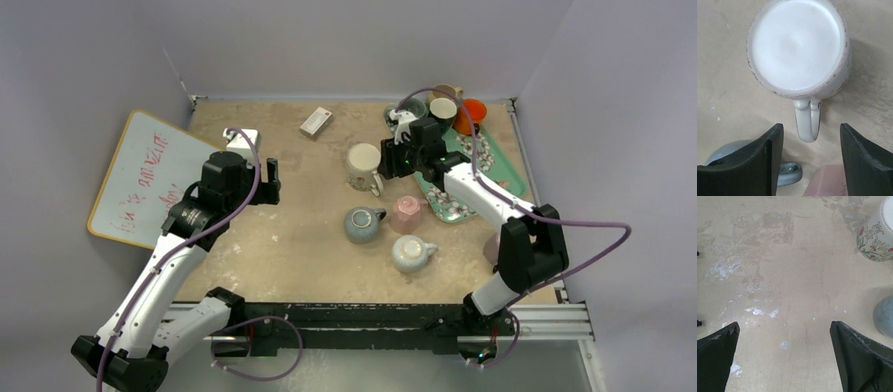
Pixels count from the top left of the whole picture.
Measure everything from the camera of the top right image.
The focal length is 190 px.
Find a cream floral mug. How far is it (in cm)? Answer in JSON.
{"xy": [799, 48], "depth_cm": 17.3}
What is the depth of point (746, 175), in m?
0.067
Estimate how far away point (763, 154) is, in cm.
8.9
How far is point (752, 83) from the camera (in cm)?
30.5
